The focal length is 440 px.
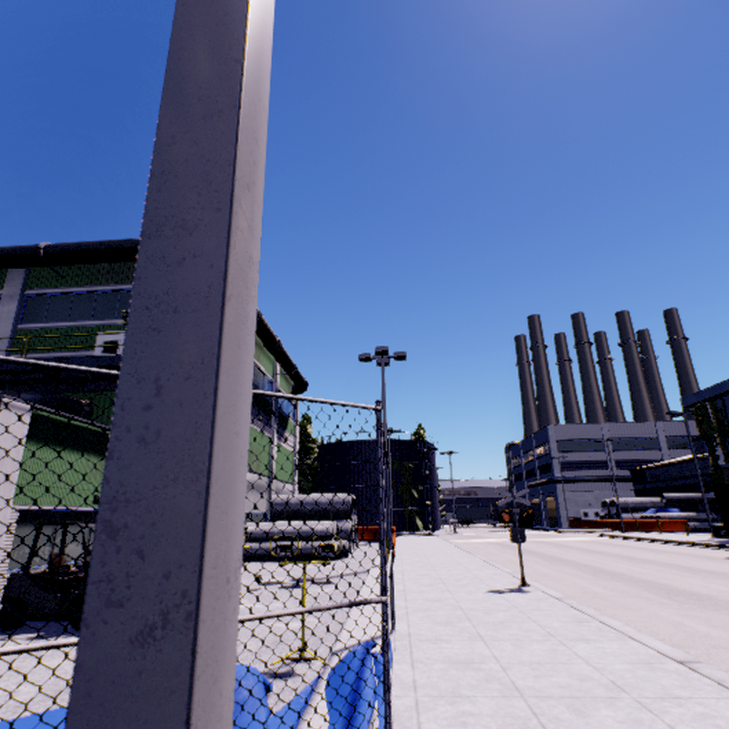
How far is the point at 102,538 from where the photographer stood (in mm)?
658

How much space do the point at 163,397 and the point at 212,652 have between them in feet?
1.31

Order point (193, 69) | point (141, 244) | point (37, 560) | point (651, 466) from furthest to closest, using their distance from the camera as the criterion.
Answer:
point (651, 466)
point (37, 560)
point (193, 69)
point (141, 244)

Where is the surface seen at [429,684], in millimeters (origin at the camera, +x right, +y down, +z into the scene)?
(826, 4098, 5519)

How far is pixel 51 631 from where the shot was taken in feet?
29.9

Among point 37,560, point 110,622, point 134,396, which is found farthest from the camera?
point 37,560

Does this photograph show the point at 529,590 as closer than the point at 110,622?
No

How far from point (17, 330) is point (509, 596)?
23175 millimetres

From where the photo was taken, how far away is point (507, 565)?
799 inches

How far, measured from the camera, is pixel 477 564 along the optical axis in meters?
18.7

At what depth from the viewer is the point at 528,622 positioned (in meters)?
8.59

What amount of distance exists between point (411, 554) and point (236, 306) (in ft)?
83.5

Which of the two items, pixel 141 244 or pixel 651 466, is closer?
pixel 141 244

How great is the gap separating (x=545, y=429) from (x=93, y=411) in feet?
214

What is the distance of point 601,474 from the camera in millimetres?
65318

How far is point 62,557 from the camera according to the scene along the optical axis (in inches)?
407

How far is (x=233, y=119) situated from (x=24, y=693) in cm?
822

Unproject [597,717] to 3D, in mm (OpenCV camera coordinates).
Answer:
(2451, 3722, 4542)

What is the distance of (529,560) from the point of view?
73.8 feet

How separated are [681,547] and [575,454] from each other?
4009cm

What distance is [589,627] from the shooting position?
810 centimetres

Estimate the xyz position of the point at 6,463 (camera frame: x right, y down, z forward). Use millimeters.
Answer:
(-8542, 2382, 10394)

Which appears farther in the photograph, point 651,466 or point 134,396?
point 651,466
